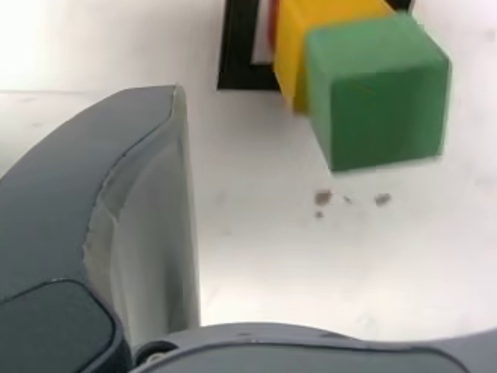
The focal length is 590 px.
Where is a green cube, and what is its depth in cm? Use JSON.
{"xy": [379, 76], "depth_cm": 19.9}
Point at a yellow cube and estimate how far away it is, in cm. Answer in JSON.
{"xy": [308, 8], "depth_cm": 24.0}
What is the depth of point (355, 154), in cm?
21.7
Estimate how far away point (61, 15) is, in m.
0.297
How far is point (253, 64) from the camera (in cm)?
31.8
